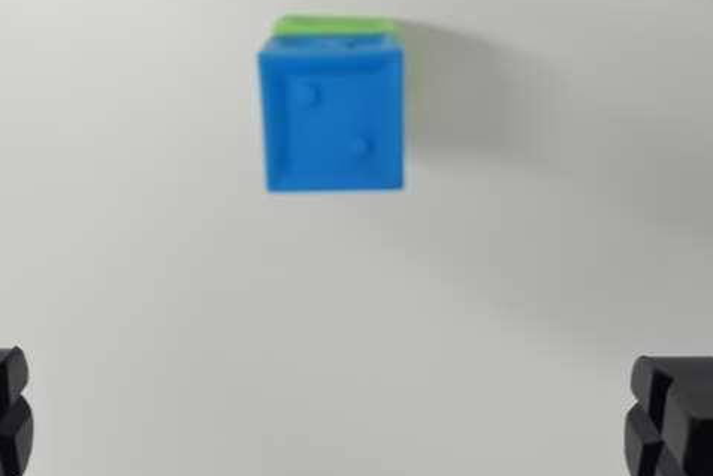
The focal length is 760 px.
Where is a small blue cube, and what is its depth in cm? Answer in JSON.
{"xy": [331, 87], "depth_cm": 28.1}
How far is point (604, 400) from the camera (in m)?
0.432
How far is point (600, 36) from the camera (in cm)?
37.5
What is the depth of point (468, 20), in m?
0.373
